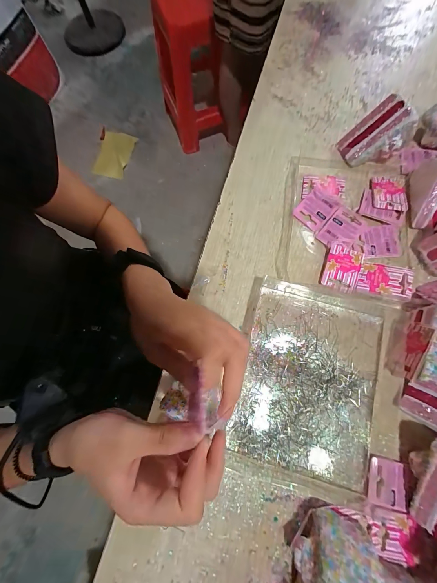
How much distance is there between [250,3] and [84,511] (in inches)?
68.28

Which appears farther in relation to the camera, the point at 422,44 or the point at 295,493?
the point at 422,44

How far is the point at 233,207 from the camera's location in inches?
13.90

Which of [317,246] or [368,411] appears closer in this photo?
[368,411]

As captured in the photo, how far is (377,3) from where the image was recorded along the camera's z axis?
0.474 meters

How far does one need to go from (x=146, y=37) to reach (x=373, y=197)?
2007 millimetres

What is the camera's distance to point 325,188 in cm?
35.2

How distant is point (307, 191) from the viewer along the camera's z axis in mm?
353

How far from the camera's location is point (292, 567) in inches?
9.91

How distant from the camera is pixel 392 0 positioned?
470 millimetres

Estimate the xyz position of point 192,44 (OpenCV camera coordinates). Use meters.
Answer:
(-0.102, -0.980, 0.954)

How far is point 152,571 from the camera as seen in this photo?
0.250 metres

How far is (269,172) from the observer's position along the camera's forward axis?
36.6 centimetres

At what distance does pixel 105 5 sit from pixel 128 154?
1379mm

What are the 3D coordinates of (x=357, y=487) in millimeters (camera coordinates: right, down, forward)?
(153, 214, 263)

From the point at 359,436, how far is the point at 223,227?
1.015ft

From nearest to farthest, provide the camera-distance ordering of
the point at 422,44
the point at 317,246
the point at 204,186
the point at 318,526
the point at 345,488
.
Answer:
the point at 318,526, the point at 345,488, the point at 317,246, the point at 422,44, the point at 204,186

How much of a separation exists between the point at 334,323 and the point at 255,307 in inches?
4.03

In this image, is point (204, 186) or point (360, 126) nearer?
point (360, 126)

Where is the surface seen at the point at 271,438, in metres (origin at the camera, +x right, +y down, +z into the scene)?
(0.061, 0.170, 0.279)

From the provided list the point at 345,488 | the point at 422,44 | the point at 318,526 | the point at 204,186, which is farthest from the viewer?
the point at 204,186

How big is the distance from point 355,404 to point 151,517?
0.791ft

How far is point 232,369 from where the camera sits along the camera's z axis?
0.595ft
